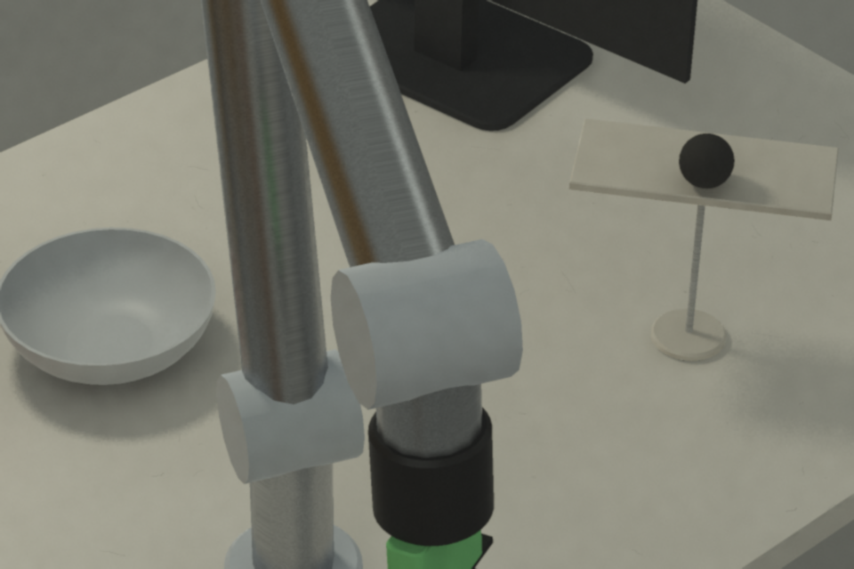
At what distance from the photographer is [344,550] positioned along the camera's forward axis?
193.7 cm

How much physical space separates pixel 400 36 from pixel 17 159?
15.41 inches

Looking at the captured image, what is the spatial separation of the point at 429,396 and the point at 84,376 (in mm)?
698

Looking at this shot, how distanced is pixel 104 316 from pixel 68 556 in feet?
0.913

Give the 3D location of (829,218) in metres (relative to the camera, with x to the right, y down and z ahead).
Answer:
(0.309, -0.051, 2.032)

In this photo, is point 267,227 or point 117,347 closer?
point 267,227

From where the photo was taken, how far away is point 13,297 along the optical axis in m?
2.159

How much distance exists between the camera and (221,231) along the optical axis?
2290 millimetres

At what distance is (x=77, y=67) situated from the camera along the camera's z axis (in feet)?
8.701

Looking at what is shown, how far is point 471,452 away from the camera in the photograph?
1463mm

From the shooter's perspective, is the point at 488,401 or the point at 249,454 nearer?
the point at 249,454

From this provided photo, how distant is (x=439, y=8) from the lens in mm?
2444

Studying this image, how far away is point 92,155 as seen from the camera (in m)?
2.374

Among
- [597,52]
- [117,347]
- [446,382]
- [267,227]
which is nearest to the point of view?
[446,382]

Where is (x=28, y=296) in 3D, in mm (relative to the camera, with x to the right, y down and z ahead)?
(-327, 10, 2175)

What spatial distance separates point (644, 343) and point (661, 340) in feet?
0.053

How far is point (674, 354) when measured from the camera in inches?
85.08

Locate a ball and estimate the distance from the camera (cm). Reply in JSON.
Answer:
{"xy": [706, 161], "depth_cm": 202.1}
